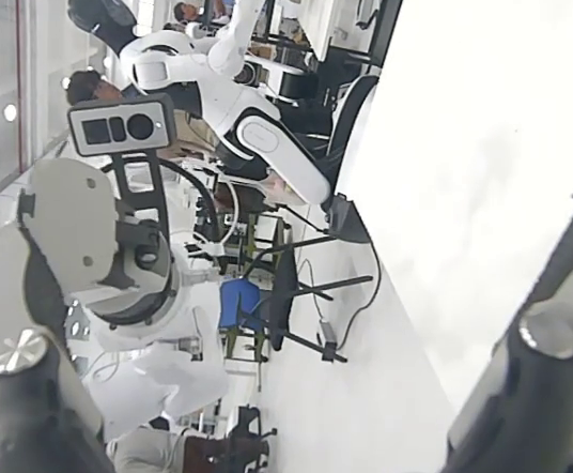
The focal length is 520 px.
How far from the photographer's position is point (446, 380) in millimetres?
364

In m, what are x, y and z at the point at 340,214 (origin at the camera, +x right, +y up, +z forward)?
(0.265, 0.106, 2.180)

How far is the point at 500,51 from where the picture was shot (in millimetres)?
355

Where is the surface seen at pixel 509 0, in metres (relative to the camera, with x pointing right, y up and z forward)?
(0.172, 0.179, 0.352)

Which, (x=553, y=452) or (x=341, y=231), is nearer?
(x=553, y=452)

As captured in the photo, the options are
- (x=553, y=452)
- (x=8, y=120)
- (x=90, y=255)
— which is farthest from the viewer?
(x=8, y=120)

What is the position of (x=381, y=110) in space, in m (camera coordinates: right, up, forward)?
(0.126, 0.161, 0.604)

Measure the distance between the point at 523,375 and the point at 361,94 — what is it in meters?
2.029

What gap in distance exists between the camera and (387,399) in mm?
2304

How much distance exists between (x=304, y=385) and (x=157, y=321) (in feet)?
11.832

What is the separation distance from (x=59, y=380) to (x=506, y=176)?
31.9 centimetres

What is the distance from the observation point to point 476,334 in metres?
0.338

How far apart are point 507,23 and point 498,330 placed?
0.226 m

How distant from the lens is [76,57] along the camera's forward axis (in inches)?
229.73

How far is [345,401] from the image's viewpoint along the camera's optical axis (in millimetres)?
2861

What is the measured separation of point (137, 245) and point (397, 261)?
29.4cm

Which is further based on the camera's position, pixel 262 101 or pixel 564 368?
pixel 262 101

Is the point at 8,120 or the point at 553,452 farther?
the point at 8,120

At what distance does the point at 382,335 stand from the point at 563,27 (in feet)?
7.380

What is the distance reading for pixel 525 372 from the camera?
71 millimetres

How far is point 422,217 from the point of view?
1.471ft

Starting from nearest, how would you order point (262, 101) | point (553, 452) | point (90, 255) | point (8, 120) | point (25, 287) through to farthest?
1. point (553, 452)
2. point (25, 287)
3. point (90, 255)
4. point (262, 101)
5. point (8, 120)

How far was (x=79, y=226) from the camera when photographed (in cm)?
22.2
